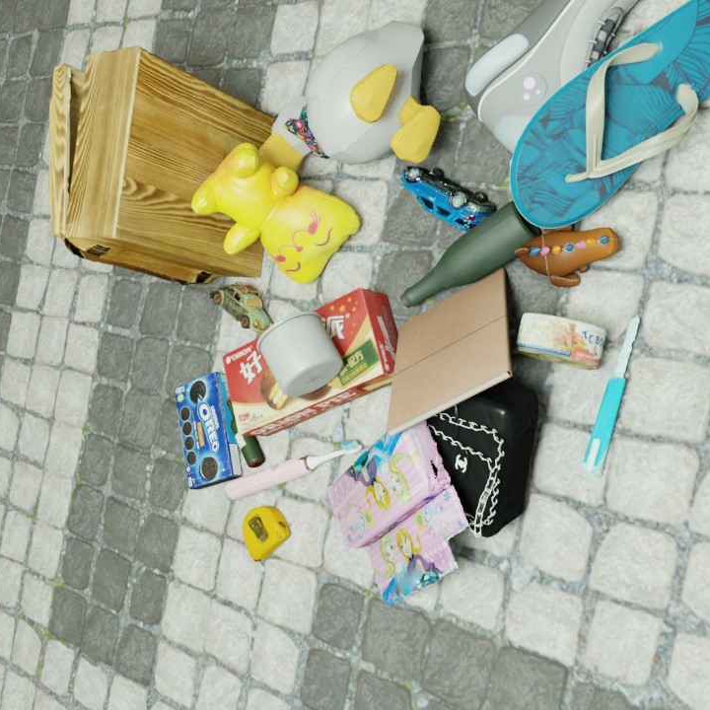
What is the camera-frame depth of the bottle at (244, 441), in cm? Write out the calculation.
Edges: (230, 399), (258, 467)
Physical size across the view: about 9.9 cm
Apparent size = sqrt((258 - 230)^2 + (467 - 399)^2) = 74 px
Focal length: about 900 px
Depth = focal length * physical size / apparent size = 900 * 9.9 / 74 = 120.4 cm
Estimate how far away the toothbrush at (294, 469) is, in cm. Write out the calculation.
Edges: (227, 493), (362, 445)
Physical size across the view: about 18.5 cm
Apparent size = sqrt((362 - 227)^2 + (493 - 445)^2) = 143 px
Depth = focal length * physical size / apparent size = 900 * 18.5 / 143 = 116.4 cm
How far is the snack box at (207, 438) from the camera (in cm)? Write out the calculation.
Edges: (199, 377), (214, 484)
Physical size across the view: about 15.1 cm
Apparent size = sqrt((214 - 199)^2 + (484 - 377)^2) = 108 px
Depth = focal length * physical size / apparent size = 900 * 15.1 / 108 = 125.8 cm
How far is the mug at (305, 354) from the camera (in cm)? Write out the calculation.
Edges: (281, 320), (318, 389)
Physical size across the view: about 9.2 cm
Apparent size = sqrt((318 - 281)^2 + (389 - 320)^2) = 78 px
Depth = focal length * physical size / apparent size = 900 * 9.2 / 78 = 106.2 cm
